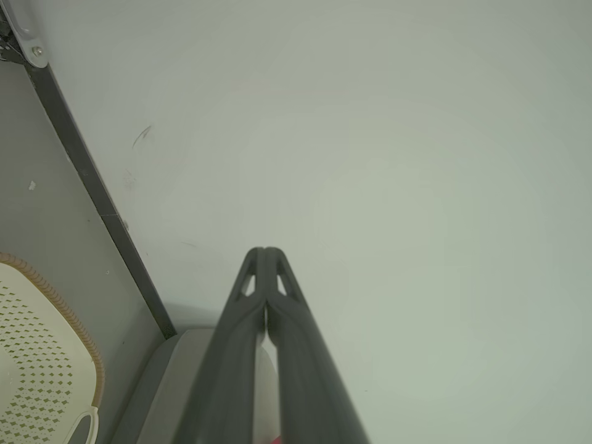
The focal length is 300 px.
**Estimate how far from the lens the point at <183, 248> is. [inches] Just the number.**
27.4

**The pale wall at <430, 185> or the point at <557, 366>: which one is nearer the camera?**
pale wall at <430, 185>

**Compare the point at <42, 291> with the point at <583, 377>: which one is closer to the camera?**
point at <42, 291>

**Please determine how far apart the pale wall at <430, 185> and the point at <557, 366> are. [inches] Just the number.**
29.0

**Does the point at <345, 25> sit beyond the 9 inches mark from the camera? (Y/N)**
Y.

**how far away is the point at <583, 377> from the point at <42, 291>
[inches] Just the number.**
52.0

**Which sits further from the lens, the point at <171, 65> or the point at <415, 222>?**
point at <415, 222>

